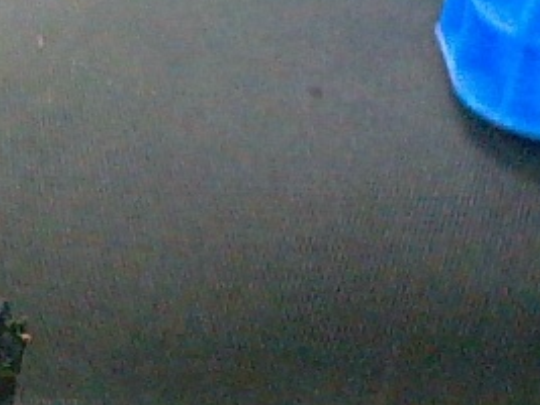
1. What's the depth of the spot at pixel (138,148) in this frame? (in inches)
9.3 inches
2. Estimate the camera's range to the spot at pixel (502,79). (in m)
0.225 metres
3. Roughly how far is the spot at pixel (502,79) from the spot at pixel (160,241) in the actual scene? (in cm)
10.4 centimetres
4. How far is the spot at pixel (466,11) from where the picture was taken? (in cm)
23.2 centimetres
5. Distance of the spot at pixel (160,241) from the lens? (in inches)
8.3 inches
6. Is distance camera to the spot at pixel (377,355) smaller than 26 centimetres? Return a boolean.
true
